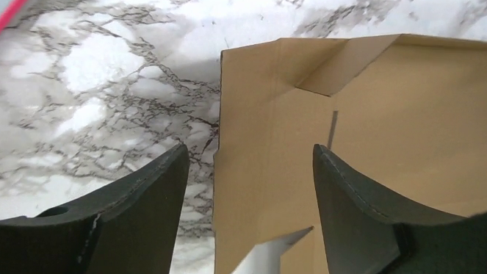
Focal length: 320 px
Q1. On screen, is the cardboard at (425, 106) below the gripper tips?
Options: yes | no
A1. no

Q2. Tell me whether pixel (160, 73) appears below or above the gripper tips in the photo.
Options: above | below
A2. above

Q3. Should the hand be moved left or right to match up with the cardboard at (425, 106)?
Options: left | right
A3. right

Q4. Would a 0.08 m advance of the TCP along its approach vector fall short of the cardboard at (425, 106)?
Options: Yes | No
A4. Yes

